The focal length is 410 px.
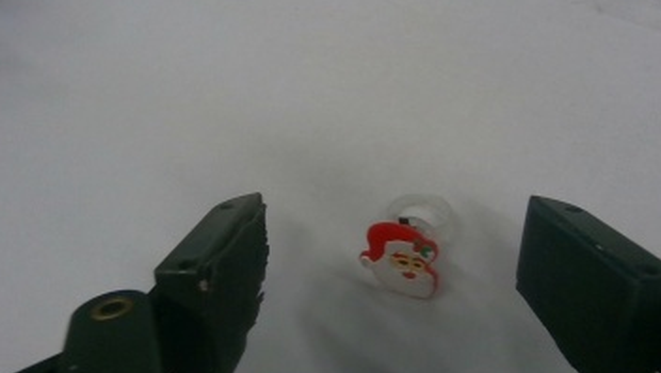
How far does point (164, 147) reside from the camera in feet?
0.533

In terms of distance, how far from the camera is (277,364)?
11.6 cm

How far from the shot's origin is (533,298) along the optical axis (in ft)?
0.285

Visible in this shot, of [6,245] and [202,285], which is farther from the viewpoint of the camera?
[6,245]

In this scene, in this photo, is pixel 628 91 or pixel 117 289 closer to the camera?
pixel 117 289

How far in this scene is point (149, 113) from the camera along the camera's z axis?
0.173 meters

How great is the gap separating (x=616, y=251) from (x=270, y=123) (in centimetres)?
12.6

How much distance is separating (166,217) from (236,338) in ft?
0.270

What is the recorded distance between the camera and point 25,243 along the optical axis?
5.74 inches

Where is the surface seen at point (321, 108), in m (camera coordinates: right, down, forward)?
(-0.003, -0.031, 0.165)

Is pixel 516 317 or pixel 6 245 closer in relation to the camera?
pixel 516 317

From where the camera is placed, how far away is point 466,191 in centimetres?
13.9

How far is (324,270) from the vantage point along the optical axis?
130 millimetres

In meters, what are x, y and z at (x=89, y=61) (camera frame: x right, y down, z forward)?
(-0.109, -0.057, 0.193)

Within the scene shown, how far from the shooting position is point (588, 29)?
17.4 cm

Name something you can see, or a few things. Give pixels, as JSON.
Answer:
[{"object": "clear ring", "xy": [407, 249]}]

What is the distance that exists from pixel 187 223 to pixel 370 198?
0.064 m

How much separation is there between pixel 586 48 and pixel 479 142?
0.071m
